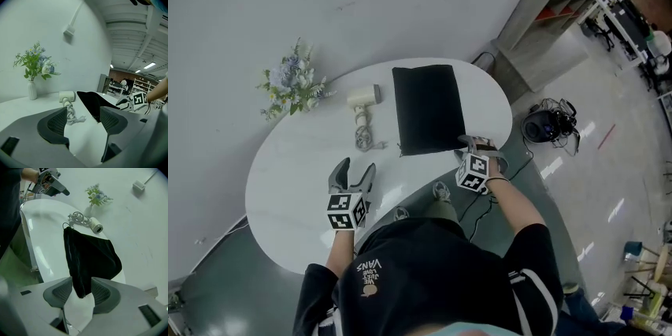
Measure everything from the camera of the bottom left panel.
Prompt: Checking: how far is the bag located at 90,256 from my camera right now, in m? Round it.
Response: 0.20 metres.

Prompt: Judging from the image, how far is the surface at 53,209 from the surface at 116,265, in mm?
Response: About 572 millimetres.

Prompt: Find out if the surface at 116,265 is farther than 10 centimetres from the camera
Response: yep

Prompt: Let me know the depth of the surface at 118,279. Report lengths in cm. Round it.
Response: It's roughly 24 centimetres from the lens.

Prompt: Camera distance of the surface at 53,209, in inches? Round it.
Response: It's about 11 inches away.

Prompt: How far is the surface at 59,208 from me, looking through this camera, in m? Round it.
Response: It's about 0.31 metres away.

